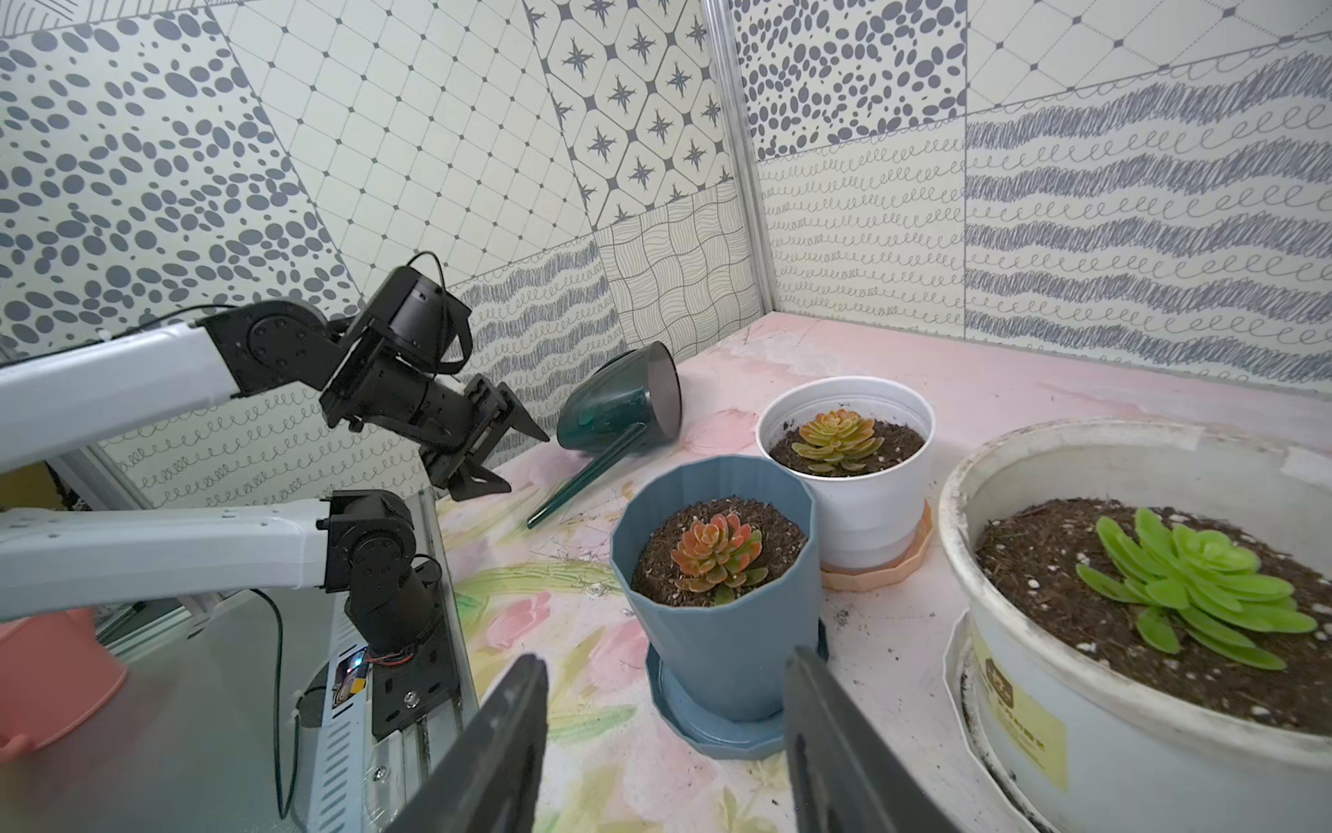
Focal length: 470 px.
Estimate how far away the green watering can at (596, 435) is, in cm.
65.6
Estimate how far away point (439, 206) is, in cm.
66.0
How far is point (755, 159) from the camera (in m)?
0.87
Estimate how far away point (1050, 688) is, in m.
0.19
